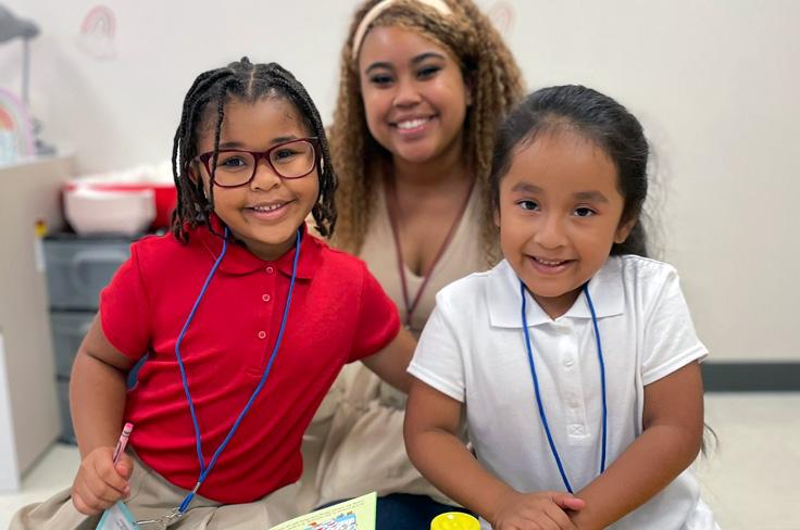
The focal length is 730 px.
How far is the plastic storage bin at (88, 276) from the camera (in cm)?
216.0
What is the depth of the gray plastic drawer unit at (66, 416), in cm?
225.2
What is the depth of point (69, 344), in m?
2.213
